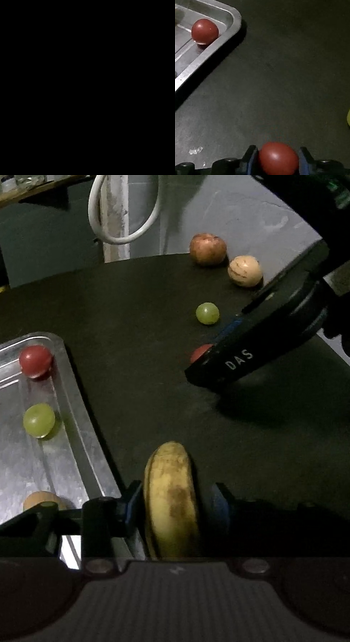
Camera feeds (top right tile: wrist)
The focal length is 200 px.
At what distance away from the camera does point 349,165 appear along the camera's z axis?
16.4 cm

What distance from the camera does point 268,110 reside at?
19.5cm

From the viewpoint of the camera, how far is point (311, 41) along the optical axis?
0.802 feet

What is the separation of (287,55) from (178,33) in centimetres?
15.1

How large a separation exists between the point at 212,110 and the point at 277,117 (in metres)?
0.063

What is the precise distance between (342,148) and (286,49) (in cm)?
12.8

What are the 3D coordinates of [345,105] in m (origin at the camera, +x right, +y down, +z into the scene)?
(0.084, 0.018, 0.197)

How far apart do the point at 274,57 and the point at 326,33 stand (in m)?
0.082

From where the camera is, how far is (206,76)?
0.715 feet

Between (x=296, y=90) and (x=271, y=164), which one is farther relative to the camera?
(x=296, y=90)

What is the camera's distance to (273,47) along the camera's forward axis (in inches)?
9.38

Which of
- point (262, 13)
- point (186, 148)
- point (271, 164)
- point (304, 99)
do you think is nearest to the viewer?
point (271, 164)

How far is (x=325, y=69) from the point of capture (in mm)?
221

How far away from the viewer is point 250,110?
0.195 m

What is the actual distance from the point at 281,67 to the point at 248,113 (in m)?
0.065

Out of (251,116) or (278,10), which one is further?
(278,10)

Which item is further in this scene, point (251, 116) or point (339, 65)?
point (339, 65)

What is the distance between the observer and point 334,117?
0.624 ft

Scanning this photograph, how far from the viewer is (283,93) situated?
20.5 cm

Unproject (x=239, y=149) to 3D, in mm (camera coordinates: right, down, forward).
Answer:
(-21, 54, 175)

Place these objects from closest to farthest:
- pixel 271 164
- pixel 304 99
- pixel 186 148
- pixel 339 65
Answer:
1. pixel 271 164
2. pixel 186 148
3. pixel 304 99
4. pixel 339 65

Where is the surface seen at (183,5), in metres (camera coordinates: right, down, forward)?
(-0.125, -0.130, 0.289)

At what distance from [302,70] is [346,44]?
0.253ft
